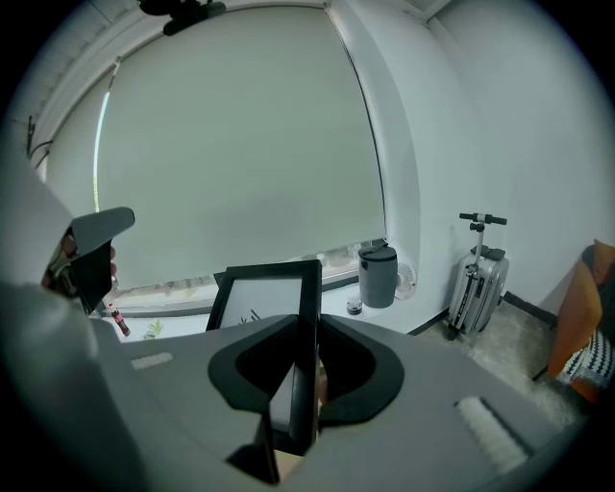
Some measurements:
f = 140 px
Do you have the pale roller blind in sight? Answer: Yes
